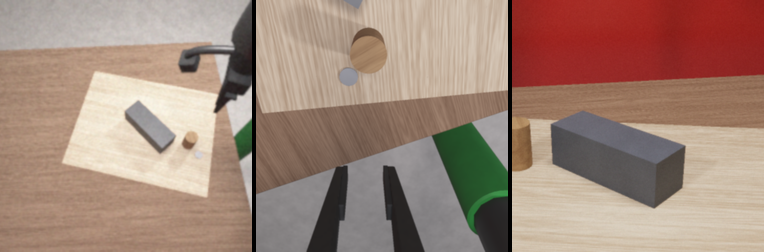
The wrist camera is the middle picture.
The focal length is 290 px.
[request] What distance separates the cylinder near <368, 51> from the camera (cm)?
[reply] 26.9
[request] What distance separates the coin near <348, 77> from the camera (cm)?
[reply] 33.3
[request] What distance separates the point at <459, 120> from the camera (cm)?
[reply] 36.7
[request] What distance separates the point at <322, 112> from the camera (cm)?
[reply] 35.4
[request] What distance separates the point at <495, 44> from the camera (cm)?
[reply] 32.7
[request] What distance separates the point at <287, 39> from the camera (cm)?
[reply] 31.3
